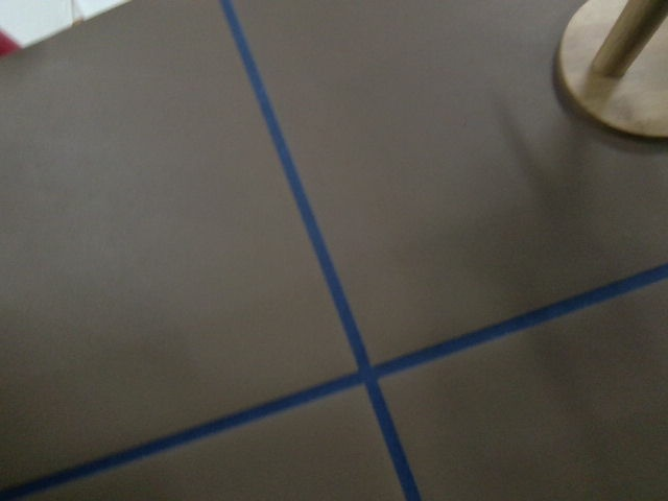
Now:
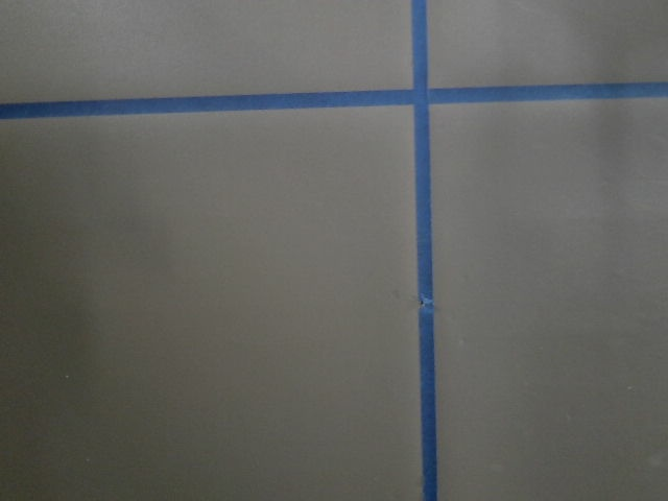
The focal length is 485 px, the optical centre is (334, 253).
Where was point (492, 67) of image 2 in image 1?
[421, 330]
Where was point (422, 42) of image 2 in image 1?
[354, 327]
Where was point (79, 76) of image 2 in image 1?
[86, 442]
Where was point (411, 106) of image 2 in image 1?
[363, 385]
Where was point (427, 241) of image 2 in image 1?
out of view
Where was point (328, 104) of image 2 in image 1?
[291, 406]
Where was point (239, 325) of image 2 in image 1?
out of view
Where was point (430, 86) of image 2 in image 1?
[373, 363]
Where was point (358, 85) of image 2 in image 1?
[312, 381]
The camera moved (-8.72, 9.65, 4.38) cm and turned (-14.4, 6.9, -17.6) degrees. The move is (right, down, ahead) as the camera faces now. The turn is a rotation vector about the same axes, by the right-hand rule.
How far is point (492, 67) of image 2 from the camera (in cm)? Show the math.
In image 1: (421, 330)
Lens distortion: small
Without the rotation = (421, 330) rotated by (14.4, -6.9, 17.6) degrees = (353, 222)
Disparity in y = 222 - 67 = 155 px
Pixels from centre = 222 - 253 = -31 px
Depth = (focal length * move down - pixels from centre * move ahead) / disparity = (485 * 9.65 - (-31) * 4.38) / 155 = (4680.25 - (-135.78)) / 155 = 4816.03 / 155 = 31.1 cm
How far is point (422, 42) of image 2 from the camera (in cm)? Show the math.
In image 1: (354, 327)
Lens distortion: small
Without the rotation = (354, 327) rotated by (14.4, -6.9, 17.6) degrees = (292, 200)
Disparity in y = 200 - 42 = 158 px
Pixels from centre = 200 - 253 = -53 px
Depth = (focal length * move down - pixels from centre * move ahead) / disparity = (485 * 9.65 - (-53) * 4.38) / 158 = (4680.25 - (-232.14)) / 158 = 4912.39 / 158 = 31.1 cm
